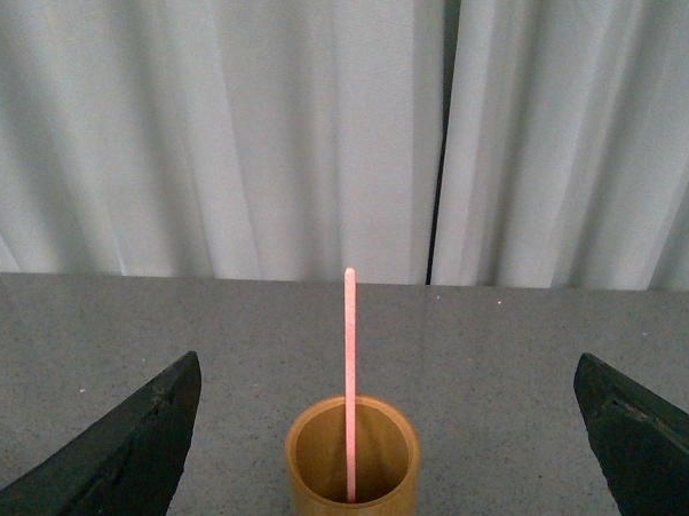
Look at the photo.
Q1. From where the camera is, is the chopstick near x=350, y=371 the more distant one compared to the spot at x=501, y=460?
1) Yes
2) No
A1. 2)

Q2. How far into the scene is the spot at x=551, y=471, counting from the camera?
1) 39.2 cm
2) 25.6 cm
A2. 1)

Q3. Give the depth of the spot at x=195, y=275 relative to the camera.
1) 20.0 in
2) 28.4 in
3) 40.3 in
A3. 2)

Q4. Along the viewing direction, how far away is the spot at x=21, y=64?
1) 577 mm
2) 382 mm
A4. 1)

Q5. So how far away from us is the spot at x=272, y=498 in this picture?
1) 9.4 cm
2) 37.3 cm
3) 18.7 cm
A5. 2)

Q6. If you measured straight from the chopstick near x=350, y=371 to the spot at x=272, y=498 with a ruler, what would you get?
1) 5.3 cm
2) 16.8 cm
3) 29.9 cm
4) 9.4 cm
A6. 2)

